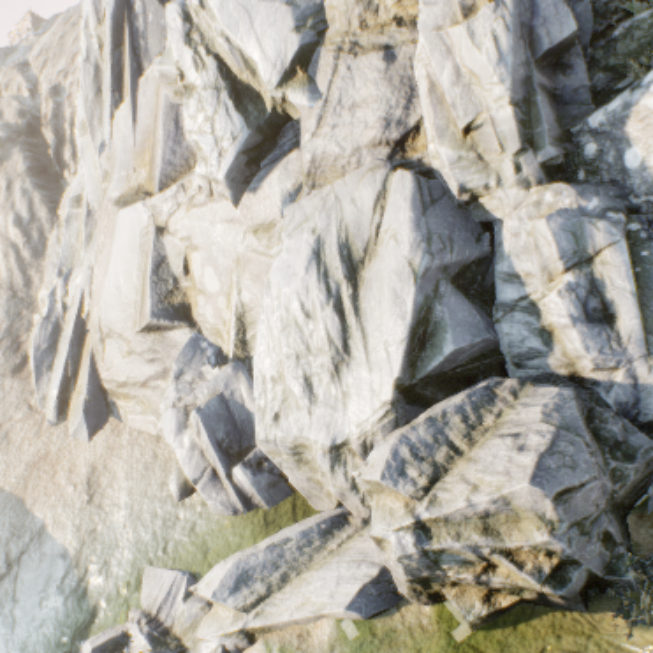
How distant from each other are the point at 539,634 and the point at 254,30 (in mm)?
13360

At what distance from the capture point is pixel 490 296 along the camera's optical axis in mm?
10584

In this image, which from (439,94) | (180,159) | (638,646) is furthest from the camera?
(180,159)

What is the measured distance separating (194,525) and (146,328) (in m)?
6.52

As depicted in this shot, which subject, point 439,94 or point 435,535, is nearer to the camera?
point 435,535

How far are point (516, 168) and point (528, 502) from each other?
5347 millimetres

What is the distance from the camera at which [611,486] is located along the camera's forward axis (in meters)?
7.53

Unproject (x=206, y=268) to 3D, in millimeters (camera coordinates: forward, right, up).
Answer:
(15692, -3397, 1530)

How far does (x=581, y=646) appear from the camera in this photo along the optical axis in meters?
7.27

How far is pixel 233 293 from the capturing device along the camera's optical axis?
1493 cm

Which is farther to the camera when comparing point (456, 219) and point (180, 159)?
point (180, 159)

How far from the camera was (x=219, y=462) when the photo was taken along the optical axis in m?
13.5

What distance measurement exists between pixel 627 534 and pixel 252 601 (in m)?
6.68

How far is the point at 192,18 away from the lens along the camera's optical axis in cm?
1503

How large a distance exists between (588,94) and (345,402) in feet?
20.2

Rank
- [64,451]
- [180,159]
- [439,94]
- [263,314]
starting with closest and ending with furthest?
[439,94] → [263,314] → [180,159] → [64,451]

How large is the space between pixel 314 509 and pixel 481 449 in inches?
213

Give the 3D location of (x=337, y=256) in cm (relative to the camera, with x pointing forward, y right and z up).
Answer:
(1157, 14, 132)

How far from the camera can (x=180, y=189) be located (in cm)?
1658

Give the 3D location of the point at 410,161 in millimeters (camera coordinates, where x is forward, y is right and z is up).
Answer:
(11648, 1545, 3100)

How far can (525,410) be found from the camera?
8188 mm

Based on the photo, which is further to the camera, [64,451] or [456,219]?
[64,451]

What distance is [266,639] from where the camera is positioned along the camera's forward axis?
32.1ft
